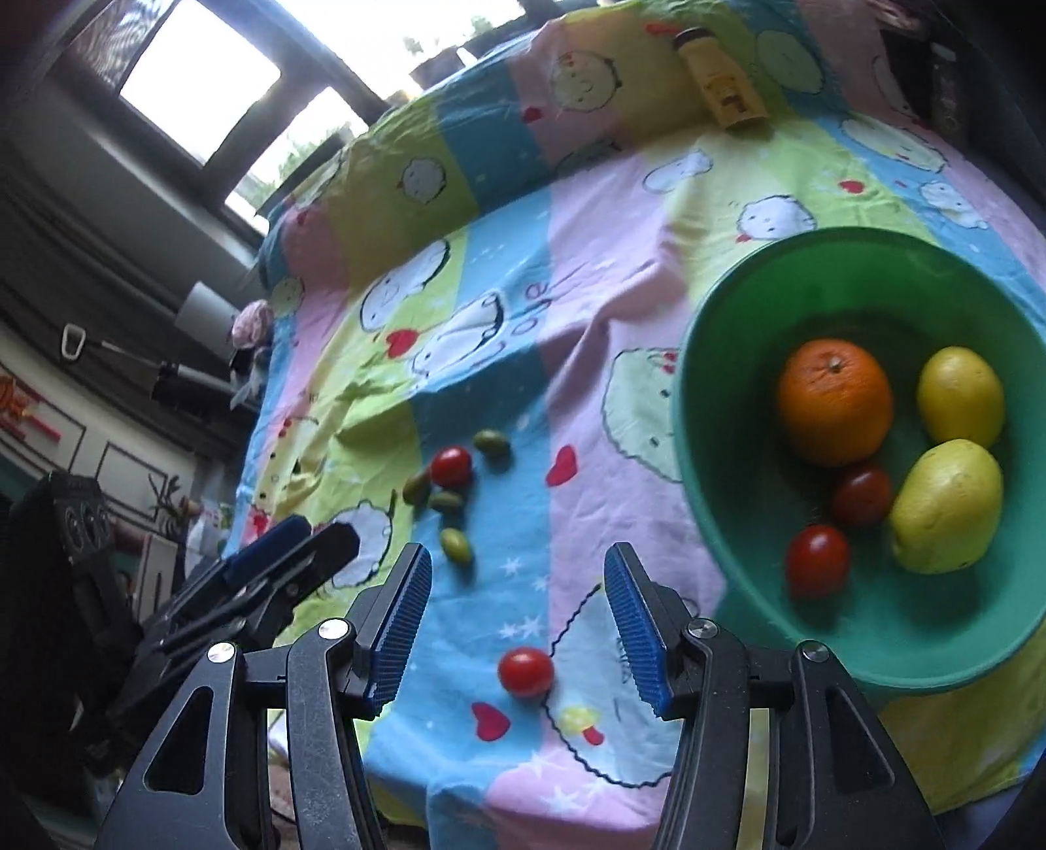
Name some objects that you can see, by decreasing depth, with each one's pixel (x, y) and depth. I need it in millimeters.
green olive: [416, 491], 299 mm
red cherry tomato: [451, 467], 279 mm
green olive: [491, 442], 276 mm
green olive: [444, 501], 273 mm
green olive: [454, 543], 252 mm
red cherry tomato: [523, 672], 179 mm
orange fruit: [835, 405], 131 mm
red cherry tomato: [817, 558], 130 mm

